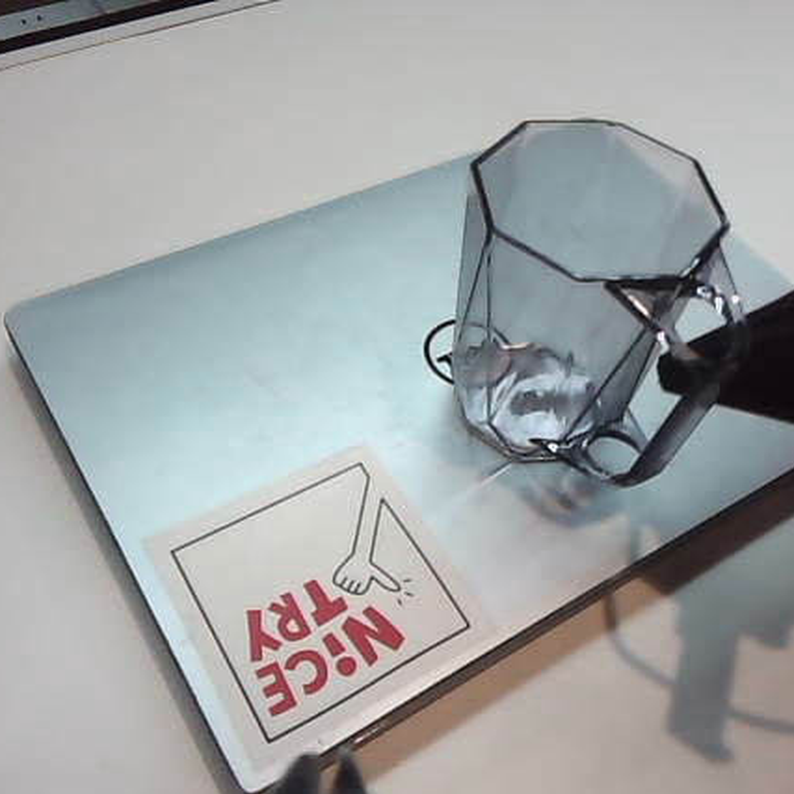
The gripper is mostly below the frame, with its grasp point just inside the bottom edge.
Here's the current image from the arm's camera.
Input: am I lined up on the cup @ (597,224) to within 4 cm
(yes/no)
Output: no
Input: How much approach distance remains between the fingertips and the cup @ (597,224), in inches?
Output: roughly 9.3 in
